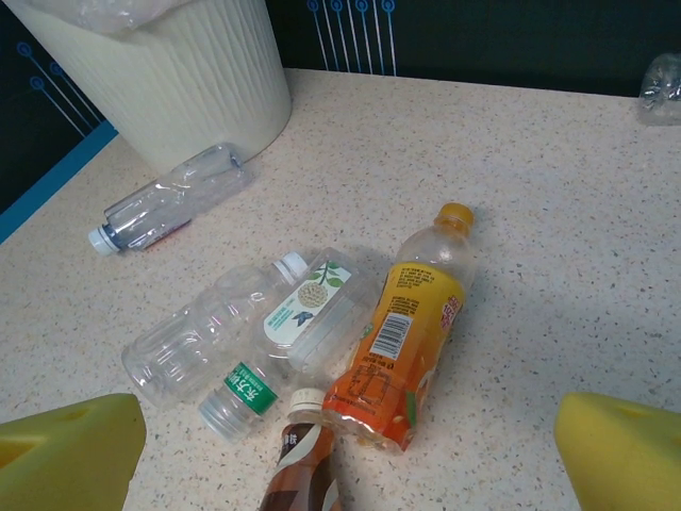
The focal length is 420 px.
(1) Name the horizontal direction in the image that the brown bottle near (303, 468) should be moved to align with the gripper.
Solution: right
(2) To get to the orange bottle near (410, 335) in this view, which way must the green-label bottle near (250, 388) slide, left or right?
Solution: right
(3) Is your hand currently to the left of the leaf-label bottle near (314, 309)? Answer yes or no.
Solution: No
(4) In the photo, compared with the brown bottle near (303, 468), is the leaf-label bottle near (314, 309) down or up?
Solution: up
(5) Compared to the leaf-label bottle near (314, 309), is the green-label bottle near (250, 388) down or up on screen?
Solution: down
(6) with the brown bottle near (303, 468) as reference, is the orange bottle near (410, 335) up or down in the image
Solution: up
